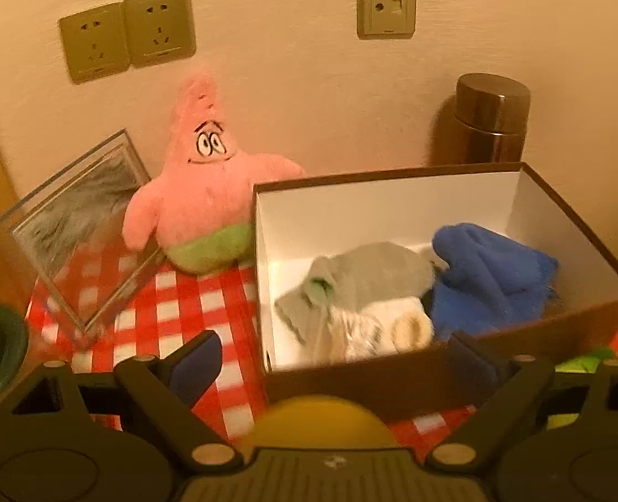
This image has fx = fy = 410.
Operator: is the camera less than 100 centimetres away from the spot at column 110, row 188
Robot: yes
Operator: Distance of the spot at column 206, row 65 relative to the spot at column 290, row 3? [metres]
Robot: Roughly 0.133 metres.
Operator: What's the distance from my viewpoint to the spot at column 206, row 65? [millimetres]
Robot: Looks like 475 millimetres.
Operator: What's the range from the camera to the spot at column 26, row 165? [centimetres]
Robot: It's 47.3 centimetres away.
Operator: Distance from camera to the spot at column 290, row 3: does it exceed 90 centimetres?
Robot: no
